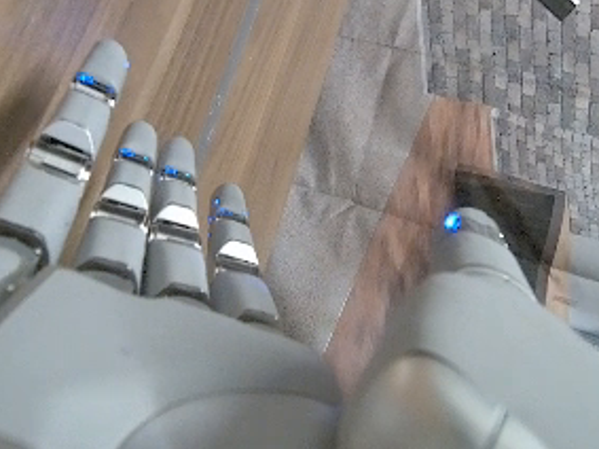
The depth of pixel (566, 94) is 23.8 inches.
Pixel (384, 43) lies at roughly 25.6 inches from the camera.
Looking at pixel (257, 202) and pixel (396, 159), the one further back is pixel (396, 159).
